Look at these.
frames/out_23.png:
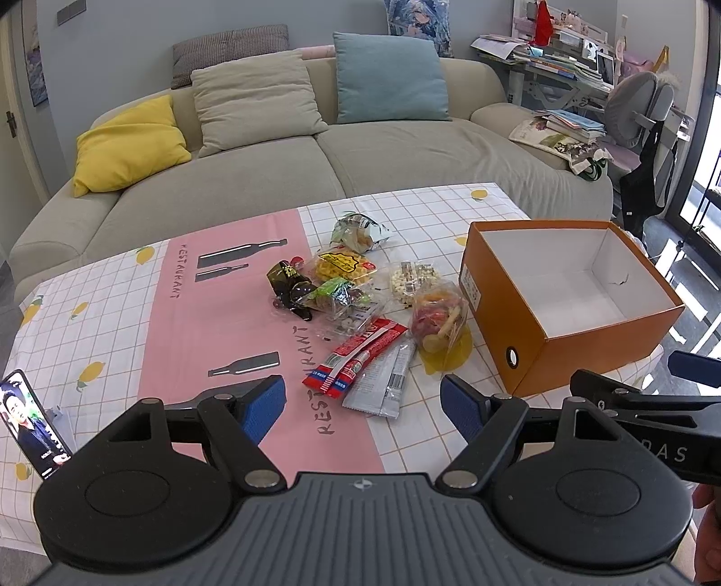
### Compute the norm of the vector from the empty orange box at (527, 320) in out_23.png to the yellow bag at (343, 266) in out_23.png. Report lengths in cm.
28

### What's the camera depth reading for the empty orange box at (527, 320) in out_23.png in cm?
32

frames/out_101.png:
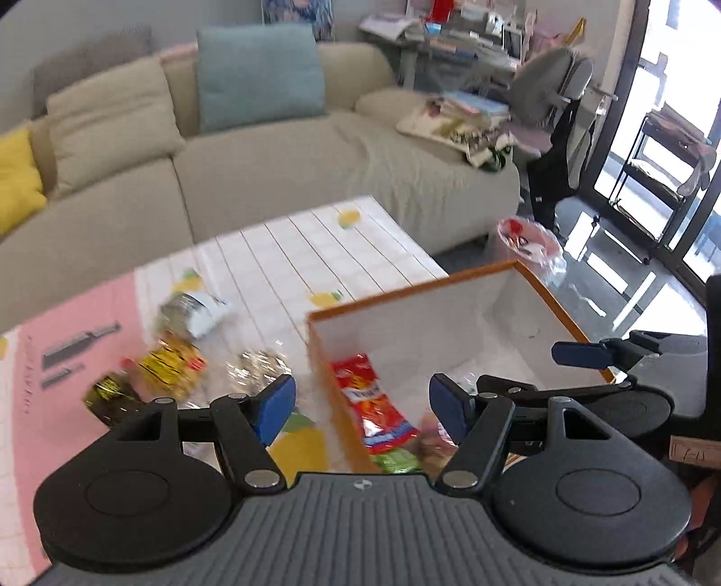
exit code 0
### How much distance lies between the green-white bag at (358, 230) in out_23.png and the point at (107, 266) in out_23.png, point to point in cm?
57

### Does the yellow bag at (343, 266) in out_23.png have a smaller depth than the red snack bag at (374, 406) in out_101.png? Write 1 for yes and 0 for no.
0

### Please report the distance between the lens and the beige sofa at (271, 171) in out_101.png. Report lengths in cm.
75

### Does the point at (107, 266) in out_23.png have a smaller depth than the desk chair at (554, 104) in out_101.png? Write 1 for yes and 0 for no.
1

